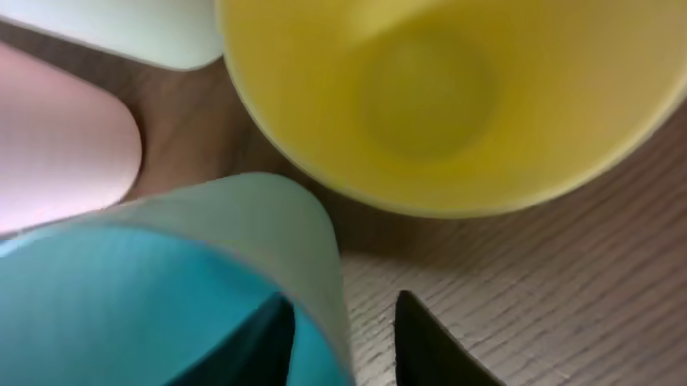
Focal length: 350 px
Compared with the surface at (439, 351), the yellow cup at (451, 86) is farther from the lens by 7 cm.
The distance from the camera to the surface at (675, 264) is 12 cm.
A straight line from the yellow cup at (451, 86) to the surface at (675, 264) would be 10 cm long.
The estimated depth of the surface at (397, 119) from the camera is 14 cm.
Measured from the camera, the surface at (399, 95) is 14 cm away.
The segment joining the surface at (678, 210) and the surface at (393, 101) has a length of 10 cm.
